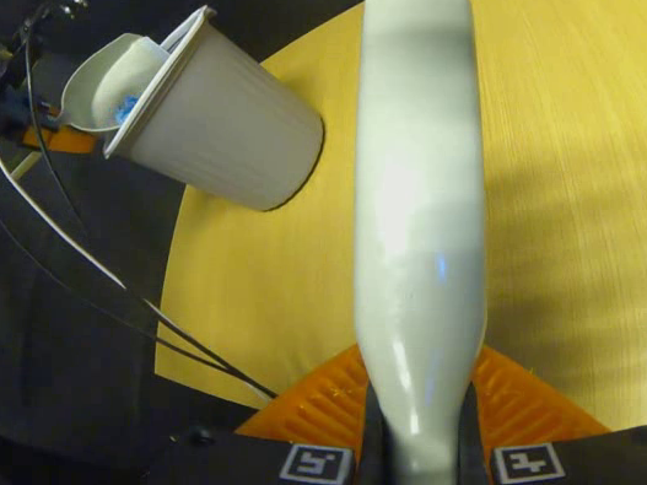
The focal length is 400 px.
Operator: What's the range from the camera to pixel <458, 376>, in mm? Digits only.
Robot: 98
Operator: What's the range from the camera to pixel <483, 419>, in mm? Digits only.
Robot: 90
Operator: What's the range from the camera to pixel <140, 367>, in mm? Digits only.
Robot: 675
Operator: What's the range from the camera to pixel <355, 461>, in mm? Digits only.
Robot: 75
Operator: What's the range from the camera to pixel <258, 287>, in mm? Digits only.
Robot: 496
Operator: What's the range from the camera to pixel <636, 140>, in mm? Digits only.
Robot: 233
